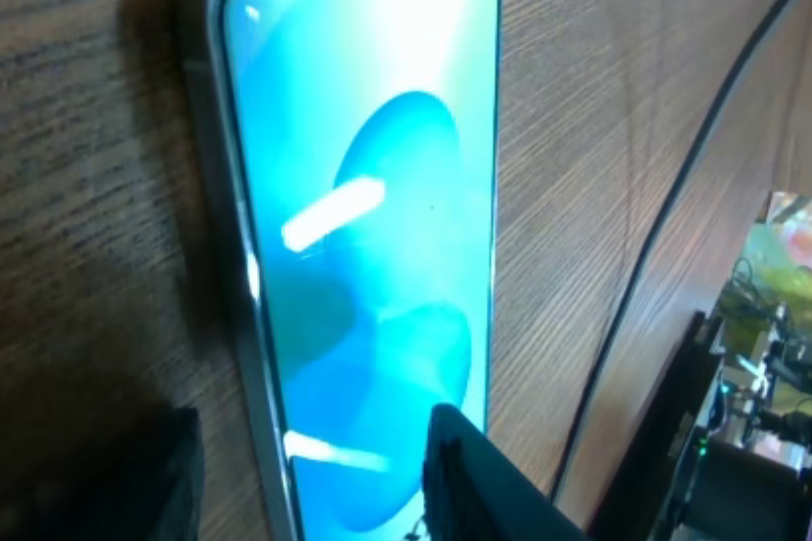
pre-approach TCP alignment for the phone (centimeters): right: 0.5, then up: 5.7
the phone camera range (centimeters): 9.0
